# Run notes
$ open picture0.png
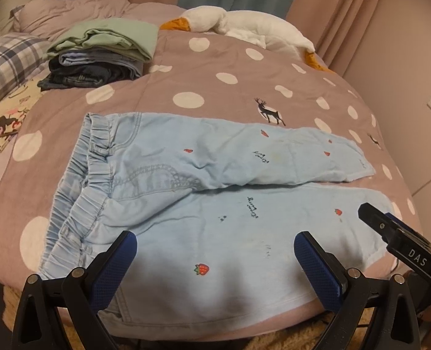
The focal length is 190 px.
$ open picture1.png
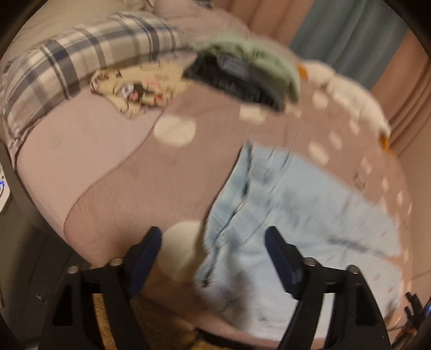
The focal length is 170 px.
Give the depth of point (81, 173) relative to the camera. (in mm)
roughly 182 millimetres
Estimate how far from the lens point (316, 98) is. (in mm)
roughly 488 millimetres
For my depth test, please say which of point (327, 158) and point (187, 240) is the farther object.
point (327, 158)
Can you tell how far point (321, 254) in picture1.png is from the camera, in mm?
roughly 206 millimetres
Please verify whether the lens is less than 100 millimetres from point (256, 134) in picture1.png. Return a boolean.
false
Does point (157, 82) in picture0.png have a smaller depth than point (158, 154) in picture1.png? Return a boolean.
false
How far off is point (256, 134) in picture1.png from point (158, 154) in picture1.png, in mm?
roughly 199 millimetres
